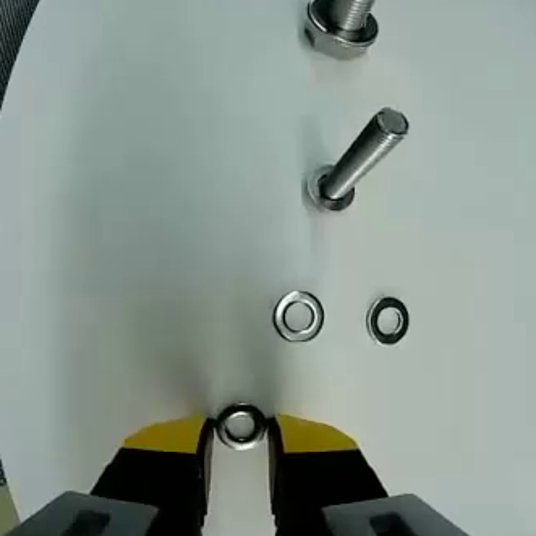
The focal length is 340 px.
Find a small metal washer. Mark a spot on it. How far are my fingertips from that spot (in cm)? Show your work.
Where the fingertips would meet: at (253, 407), depth ≈ 12.8 cm
Small metal washer: at (305, 298), depth ≈ 12.9 cm
Ahead = object depth − fingertip depth = 12.9 − 12.8 = 0.1 cm
Right of the fingertips ≈ 2.0 cm
Down from the fingertips ≈ -4.3 cm
Straight-line distance = √(ahead² + right² + down²) = √(0.1² + 2.0² + (-4.3)²) = 4.7 cm
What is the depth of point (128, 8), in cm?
14.7
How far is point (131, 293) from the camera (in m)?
0.130
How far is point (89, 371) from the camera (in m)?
0.126
